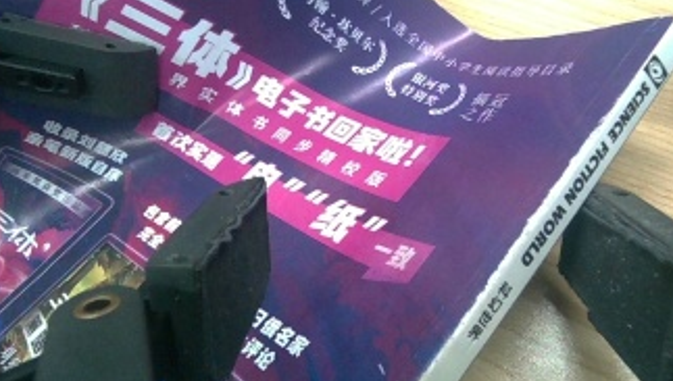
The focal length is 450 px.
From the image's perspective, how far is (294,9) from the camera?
145 millimetres

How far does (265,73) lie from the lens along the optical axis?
14.7 cm

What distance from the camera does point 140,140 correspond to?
0.492ft

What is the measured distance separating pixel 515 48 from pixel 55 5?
13.3 cm

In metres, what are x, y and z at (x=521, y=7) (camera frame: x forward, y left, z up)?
(0.161, -0.069, 0.068)

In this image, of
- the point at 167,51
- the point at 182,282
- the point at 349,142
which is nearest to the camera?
the point at 182,282

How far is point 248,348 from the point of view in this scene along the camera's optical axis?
0.096m

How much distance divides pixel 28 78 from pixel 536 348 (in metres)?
0.153

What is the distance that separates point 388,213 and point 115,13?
4.21 inches

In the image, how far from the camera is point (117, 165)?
14.8 cm

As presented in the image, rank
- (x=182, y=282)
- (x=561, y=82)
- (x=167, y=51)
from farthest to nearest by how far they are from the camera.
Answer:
(x=167, y=51) > (x=561, y=82) > (x=182, y=282)

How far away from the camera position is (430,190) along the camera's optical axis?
9.6 centimetres

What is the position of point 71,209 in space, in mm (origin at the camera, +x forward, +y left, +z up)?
(146, 80, -6)

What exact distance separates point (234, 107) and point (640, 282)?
4.82 inches

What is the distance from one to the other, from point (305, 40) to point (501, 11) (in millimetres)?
77

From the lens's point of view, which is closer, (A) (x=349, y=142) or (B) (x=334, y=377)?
(B) (x=334, y=377)

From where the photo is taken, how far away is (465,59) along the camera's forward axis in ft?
0.396

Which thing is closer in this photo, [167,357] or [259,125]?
[167,357]

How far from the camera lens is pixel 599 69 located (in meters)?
0.083

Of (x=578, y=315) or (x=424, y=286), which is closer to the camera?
(x=424, y=286)

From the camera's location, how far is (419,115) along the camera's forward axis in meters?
0.116

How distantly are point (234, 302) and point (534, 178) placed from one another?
0.182ft

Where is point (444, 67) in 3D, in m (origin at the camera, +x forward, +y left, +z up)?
(0.124, -0.030, 0.034)
